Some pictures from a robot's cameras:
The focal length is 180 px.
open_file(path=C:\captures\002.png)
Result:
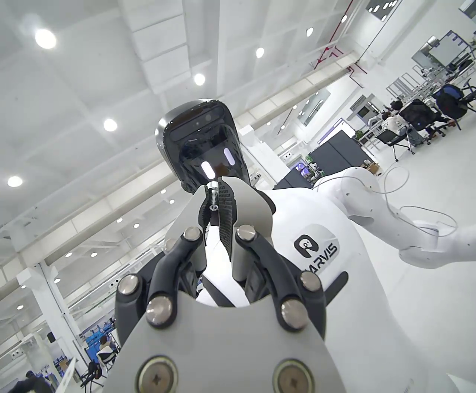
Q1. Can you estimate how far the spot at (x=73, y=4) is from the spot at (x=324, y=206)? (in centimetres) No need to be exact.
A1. 321 cm

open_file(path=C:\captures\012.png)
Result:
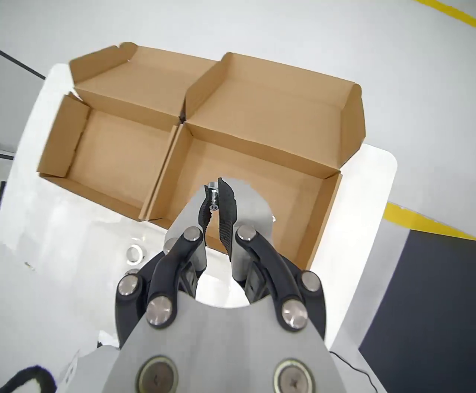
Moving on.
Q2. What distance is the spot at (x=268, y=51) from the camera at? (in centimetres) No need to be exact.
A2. 71 cm

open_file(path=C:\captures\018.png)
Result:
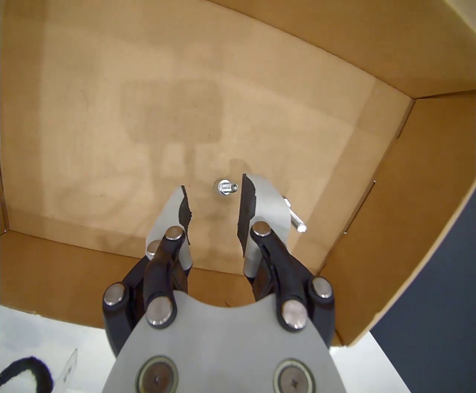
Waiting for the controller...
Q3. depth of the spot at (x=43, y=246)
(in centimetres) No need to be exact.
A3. 14 cm

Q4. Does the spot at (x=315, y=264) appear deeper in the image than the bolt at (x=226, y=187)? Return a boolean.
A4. True

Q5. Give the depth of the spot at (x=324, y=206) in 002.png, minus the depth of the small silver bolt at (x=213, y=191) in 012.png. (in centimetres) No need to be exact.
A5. 19 cm

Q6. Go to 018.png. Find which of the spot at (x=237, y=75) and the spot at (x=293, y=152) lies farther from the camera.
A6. The spot at (x=293, y=152)

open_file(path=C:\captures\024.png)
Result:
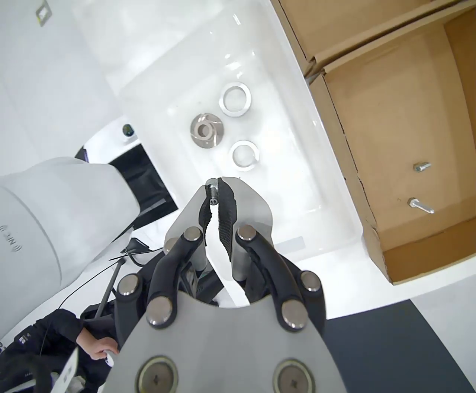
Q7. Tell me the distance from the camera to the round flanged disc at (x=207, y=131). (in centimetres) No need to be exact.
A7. 28 cm

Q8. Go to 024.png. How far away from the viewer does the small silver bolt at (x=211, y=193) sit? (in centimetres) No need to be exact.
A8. 13 cm

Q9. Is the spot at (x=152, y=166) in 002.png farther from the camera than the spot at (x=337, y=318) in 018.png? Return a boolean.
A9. True

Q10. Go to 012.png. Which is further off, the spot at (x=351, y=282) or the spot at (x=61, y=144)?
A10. The spot at (x=61, y=144)

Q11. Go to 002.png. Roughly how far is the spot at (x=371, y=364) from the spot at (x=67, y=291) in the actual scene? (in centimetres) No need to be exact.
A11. 761 cm

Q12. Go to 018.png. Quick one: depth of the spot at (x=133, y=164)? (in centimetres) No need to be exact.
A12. 13 cm

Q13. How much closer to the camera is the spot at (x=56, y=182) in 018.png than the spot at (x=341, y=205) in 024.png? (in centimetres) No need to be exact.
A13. 16 cm

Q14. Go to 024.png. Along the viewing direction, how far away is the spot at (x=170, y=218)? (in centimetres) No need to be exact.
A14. 79 cm

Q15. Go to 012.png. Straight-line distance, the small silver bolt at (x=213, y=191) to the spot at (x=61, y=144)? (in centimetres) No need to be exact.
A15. 53 cm

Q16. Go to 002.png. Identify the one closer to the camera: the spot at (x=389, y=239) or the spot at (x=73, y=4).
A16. The spot at (x=389, y=239)

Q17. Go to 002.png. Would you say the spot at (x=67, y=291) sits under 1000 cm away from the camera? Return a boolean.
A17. True

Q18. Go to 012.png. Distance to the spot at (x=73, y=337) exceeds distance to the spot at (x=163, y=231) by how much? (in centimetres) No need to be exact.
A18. 8 cm

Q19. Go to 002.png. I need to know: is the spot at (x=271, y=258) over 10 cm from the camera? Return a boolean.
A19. False

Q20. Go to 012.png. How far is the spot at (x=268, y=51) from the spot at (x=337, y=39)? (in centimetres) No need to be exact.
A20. 29 cm

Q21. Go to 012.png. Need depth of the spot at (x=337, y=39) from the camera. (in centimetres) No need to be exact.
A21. 67 cm

